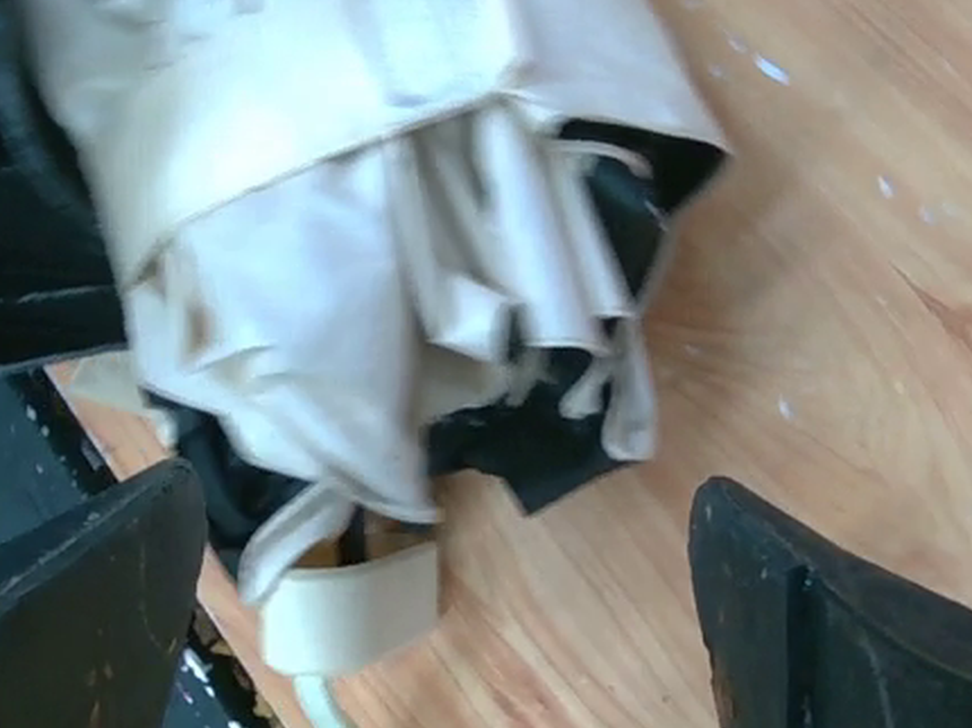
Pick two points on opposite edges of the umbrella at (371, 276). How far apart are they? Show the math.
Real size ~ 13.1 cm
Edge pixels: (140, 387), (708, 117)
Size in pixels = sqrt((708 - 140)**2 + (387 - 117)**2) = 629 px
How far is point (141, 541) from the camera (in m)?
0.12
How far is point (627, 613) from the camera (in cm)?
23.8
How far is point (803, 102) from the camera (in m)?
0.23
